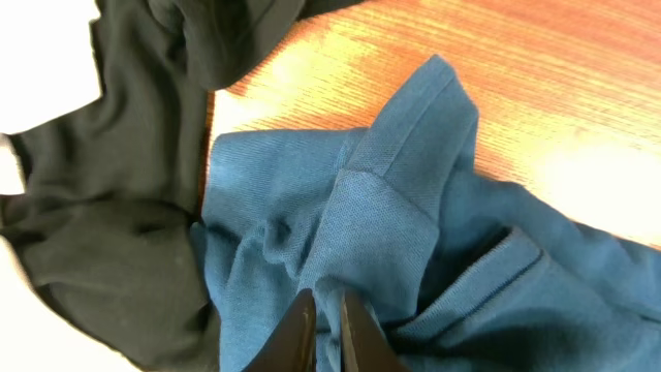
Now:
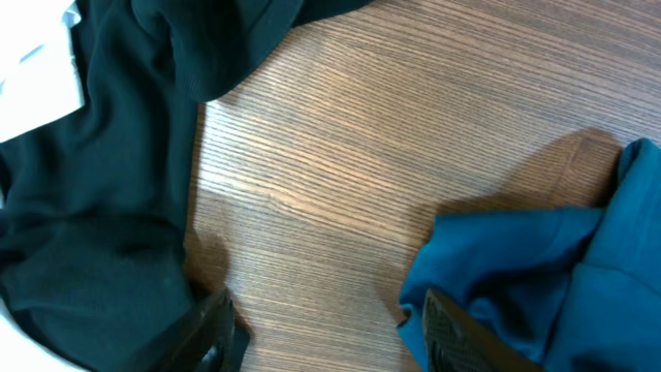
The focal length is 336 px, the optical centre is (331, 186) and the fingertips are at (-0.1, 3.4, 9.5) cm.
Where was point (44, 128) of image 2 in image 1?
[65, 117]
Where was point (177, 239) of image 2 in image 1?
[187, 221]
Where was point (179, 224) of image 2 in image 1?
[189, 208]
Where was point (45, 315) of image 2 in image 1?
[65, 290]
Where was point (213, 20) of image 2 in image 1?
[223, 13]
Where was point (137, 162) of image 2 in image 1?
[151, 149]
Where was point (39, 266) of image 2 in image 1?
[59, 245]
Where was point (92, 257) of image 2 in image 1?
[108, 237]
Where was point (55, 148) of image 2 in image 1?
[73, 136]
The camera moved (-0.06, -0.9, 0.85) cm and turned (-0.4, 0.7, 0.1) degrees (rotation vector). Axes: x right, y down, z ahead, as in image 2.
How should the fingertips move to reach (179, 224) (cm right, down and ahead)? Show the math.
Match in image 1: (189, 208)
Lens distortion: small
Corrected for the turn = (189, 208) rotated by (0.4, -0.7, -0.1) degrees = (184, 206)
Disparity in y = 206 − 224 = -18 px
Pixels from centre = 206 − 186 = 20 px
Depth = (focal length × move down − pixels from centre × move ahead) ÷ disparity = (336 × (-0.9) − 20 × 0.85) ÷ (-18) = (-302.4 − 17) ÷ (-18) = -319.4 ÷ (-18) = 17.7 cm
Right of the camera = (x − centre x) × depth ÷ focal length = (179 − 331) × 17.7 ÷ 336 = -8.0 cm
Down from the camera = (y − centre y) × depth ÷ focal length = (224 − 186) × 17.7 ÷ 336 = 2.0 cm
From the fingertips = (right, down, depth) − fingertips = (-8.0, 2.0, 17.7) − (-0.1, 3.4, 9.5) = (-7.9, -1.4, 8.2) cm
Would closing now pinch that exact spot? no
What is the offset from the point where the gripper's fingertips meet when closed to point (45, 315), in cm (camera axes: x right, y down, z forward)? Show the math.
Match in image 1: (65, 290)
Lens distortion: small
Corrected for the turn = (65, 290) rotated by (0.4, -0.7, -0.1) degrees = (59, 289)
Disparity in y = 289 − 315 = -26 px
Pixels from centre = 289 − 186 = 103 px
Depth = (focal length × move down − pixels from centre × move ahead) ÷ disparity = (336 × (-0.9) − 103 × 0.85) ÷ (-26) = (-302.4 − 87.55) ÷ (-26) = -389.95 ÷ (-26) = 15.0 cm
Right of the camera = (x − centre x) × depth ÷ focal length = (45 − 331) × 15.0 ÷ 336 = -12.8 cm
Down from the camera = (y − centre y) × depth ÷ focal length = (315 − 186) × 15.0 ÷ 336 = 5.8 cm
From the fingertips = (right, down, depth) − fingertips = (-12.8, 5.8, 15.0) − (-0.1, 3.4, 9.5) = (-12.7, 2.4, 5.5) cm
Would closing now pinch that exact spot? no
